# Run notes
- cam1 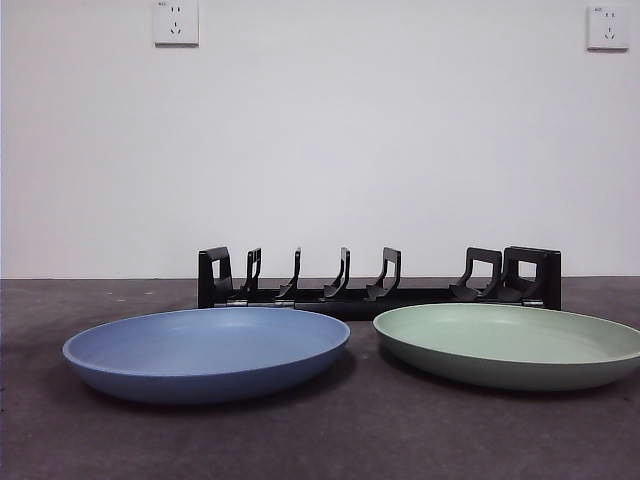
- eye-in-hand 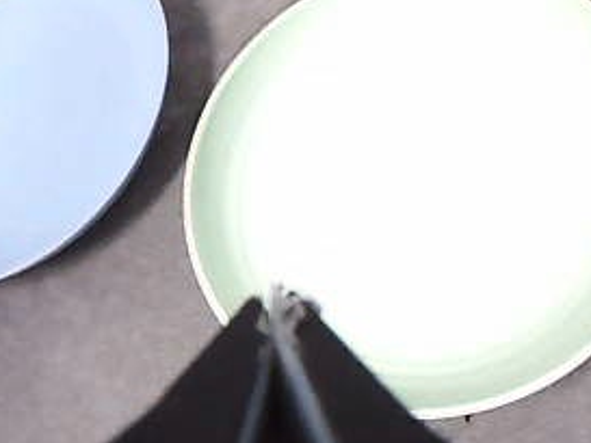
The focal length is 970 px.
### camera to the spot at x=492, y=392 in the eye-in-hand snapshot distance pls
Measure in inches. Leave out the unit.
14.8

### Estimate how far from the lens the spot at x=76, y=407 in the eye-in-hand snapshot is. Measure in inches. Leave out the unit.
16.9

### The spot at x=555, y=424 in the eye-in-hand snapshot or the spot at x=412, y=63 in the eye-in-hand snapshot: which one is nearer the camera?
spot at x=555, y=424 in the eye-in-hand snapshot

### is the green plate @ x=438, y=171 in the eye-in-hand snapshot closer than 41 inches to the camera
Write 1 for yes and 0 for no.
1

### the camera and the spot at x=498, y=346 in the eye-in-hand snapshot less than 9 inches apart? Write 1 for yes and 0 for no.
0

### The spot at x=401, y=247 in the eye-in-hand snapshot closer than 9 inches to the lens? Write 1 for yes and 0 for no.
0

